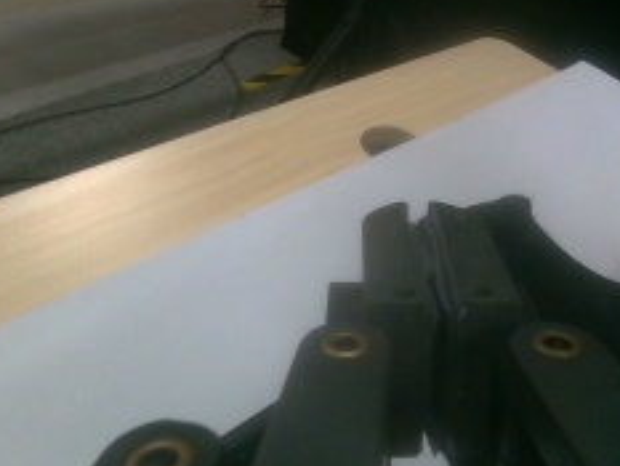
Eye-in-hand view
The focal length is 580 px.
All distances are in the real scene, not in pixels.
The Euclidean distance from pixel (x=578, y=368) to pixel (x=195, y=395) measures 0.208 metres.
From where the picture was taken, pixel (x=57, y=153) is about 1.339 metres away.
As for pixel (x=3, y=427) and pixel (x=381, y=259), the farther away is pixel (x=3, y=427).
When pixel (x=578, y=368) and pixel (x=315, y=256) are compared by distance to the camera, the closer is pixel (x=578, y=368).
